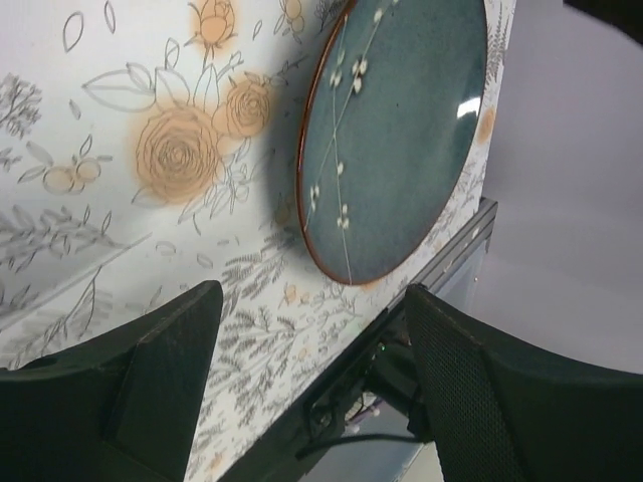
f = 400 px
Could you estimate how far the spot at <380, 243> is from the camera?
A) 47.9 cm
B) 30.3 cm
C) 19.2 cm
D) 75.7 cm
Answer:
B)
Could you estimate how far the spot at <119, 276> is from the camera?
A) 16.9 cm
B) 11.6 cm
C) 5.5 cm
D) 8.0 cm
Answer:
A)
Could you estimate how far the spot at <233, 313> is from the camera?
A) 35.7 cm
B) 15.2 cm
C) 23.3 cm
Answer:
C)
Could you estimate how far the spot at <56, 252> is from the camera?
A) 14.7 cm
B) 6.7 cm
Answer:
A)
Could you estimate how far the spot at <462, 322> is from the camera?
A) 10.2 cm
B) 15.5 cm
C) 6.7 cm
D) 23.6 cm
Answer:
A)
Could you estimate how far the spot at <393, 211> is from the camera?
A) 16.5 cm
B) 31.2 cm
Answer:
B)
